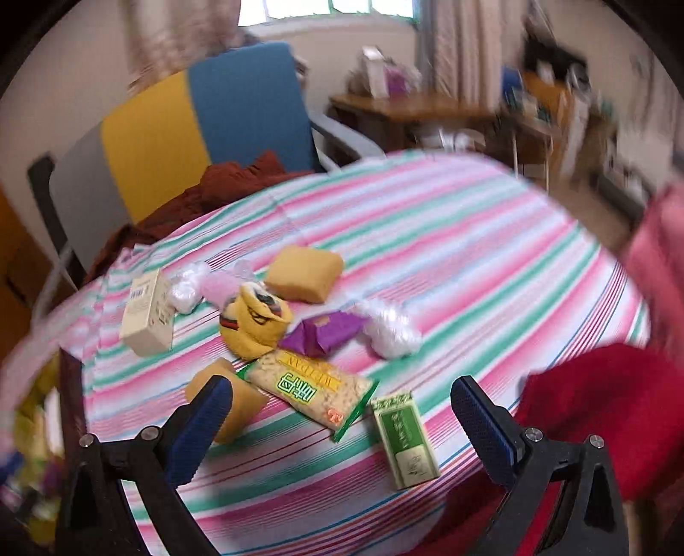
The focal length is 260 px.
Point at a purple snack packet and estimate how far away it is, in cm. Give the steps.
Position in the image: (316, 336)
Edges: (311, 317), (334, 349)
Apparent size = √((334 - 311)² + (349 - 317)²) = 39 px
True size ≈ 3.1 cm
Depth = focal length · true size / apparent size = 260 · 3.1 / 39 = 20.7 cm
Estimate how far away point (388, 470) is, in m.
0.169
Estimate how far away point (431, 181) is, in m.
0.400
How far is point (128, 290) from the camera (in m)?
0.333
